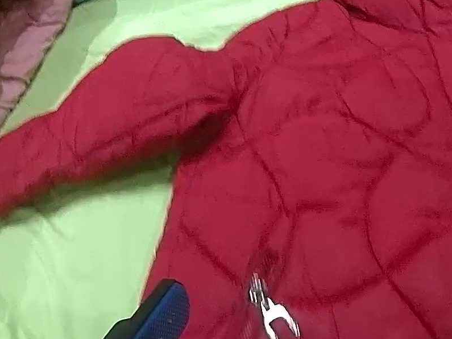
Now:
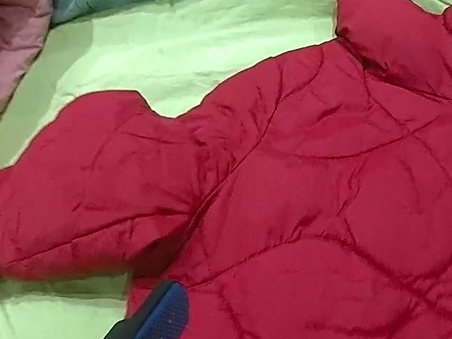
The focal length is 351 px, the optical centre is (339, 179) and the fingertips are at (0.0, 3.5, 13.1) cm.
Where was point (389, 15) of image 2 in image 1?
out of view
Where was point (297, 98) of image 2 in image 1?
[300, 33]
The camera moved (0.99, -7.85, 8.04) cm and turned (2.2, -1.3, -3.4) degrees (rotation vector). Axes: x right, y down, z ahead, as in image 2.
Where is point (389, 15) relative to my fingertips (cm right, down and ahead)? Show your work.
Same point in image 1: out of view, so can't triangulate
Estimated depth ≈ 31.0 cm
Right of the camera ≈ 4.8 cm
Down from the camera ≈ -15.8 cm
Offset = (right, down, depth) - fingertips = (4.8, -15.8, 31.0) - (0.0, 3.5, 13.1) = (4.8, -19.3, 17.9) cm
Between the fingers? no
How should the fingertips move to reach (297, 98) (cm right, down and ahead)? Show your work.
Same point in image 1: (300, 33)
Lens distortion: too large to triangulate
Estimated depth ≈ 28.2 cm
Right of the camera ≈ -3.5 cm
Down from the camera ≈ -6.7 cm
Offset = (right, down, depth) - fingertips = (-3.5, -6.7, 28.2) - (0.0, 3.5, 13.1) = (-3.5, -10.2, 15.1) cm
Between the fingers? no
